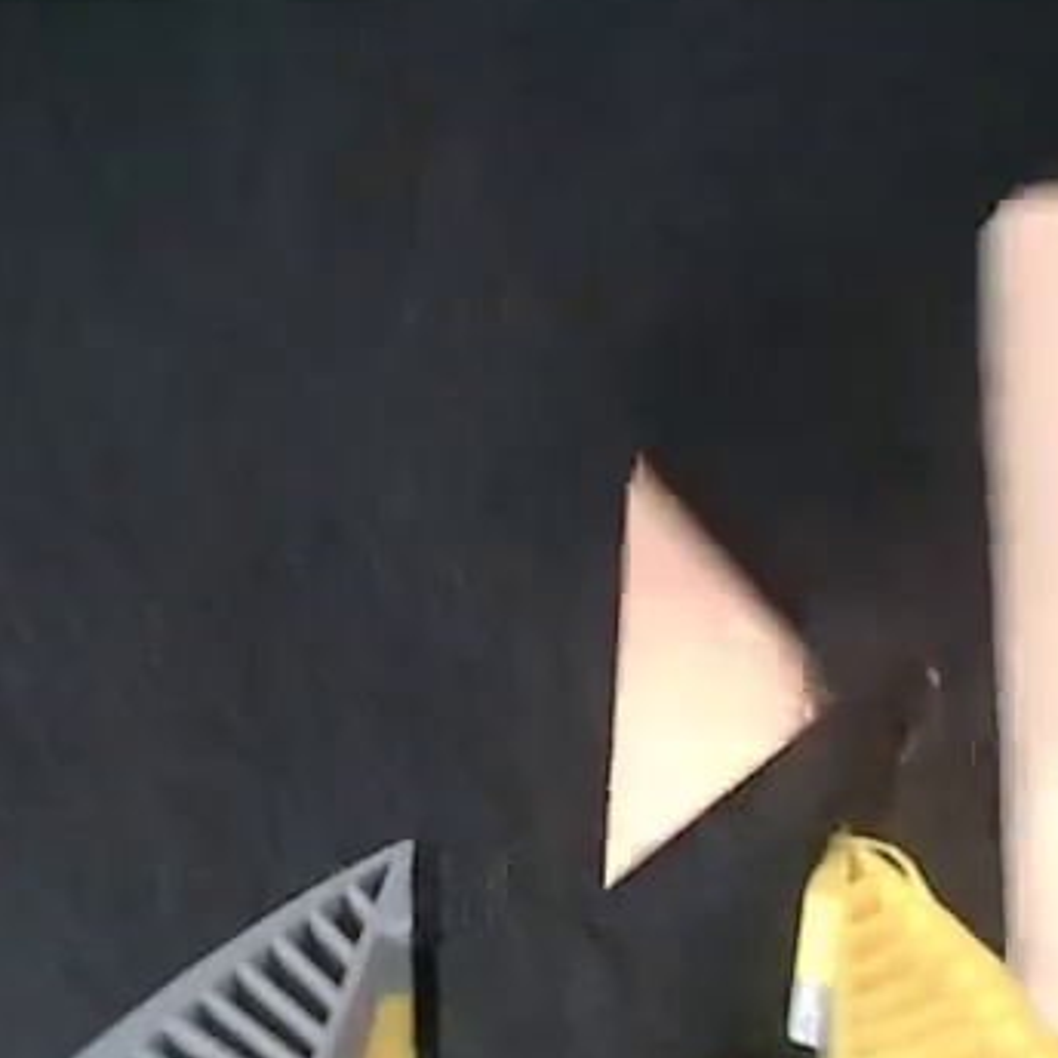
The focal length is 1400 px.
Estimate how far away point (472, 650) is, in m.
0.166
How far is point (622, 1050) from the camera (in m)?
0.173
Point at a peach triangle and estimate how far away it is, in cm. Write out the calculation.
Pixel: (696, 681)
Opposite edges: (618, 670), (820, 681)
Apparent size = √((820 − 618)² + (681 − 670)²) = 202 px
Real size ≈ 2.2 cm
Distance from the camera = focal length × real size / apparent size = 1400 × 2.2 / 202 = 15.2 cm
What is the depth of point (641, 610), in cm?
15.6
